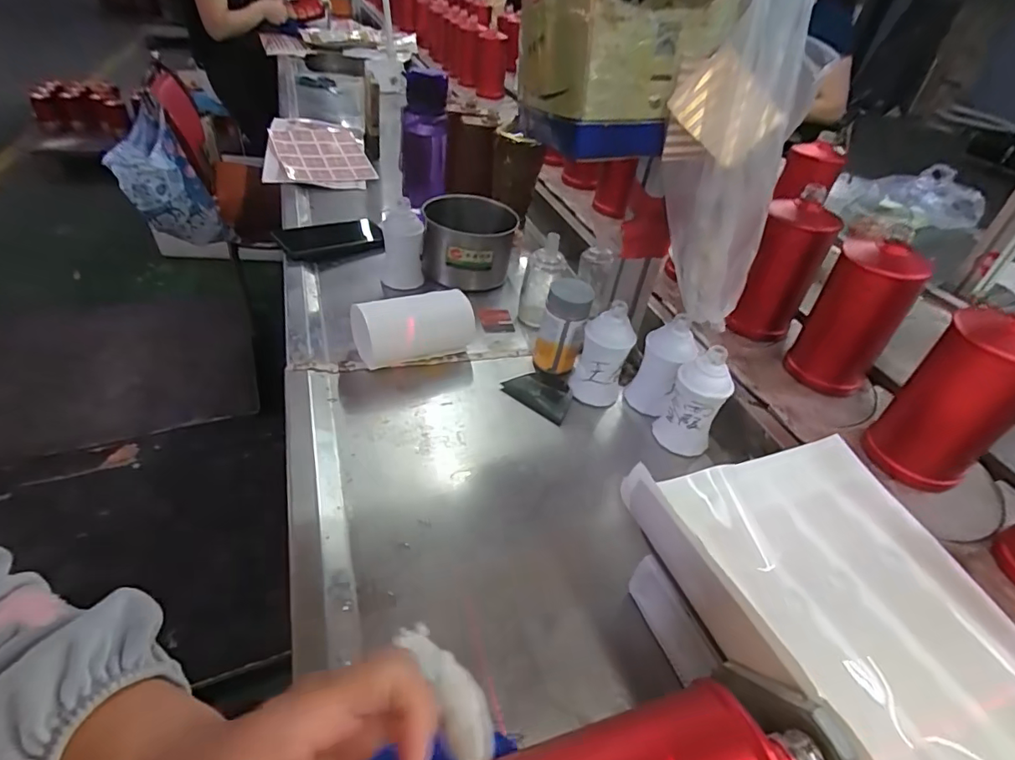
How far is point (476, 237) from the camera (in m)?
0.725
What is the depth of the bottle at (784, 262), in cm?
65.7
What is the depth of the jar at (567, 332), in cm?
61.2
